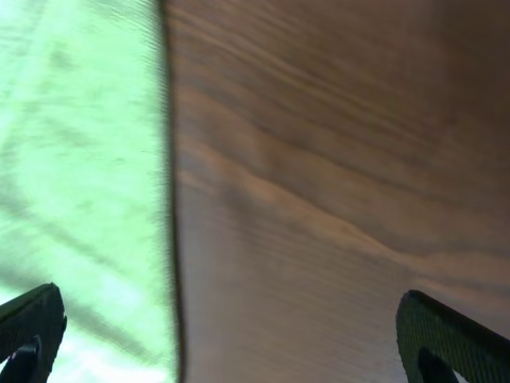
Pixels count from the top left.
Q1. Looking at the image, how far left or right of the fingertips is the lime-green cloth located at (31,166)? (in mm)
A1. Close to 117 millimeters left.

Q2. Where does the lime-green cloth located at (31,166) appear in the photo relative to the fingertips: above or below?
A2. In the photo, the lime-green cloth located at (31,166) is above the fingertips.

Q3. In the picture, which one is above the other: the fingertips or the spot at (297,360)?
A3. The fingertips appear above the spot at (297,360) in the picture.

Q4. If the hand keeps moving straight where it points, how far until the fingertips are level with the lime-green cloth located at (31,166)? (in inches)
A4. 4.6 inches forward.

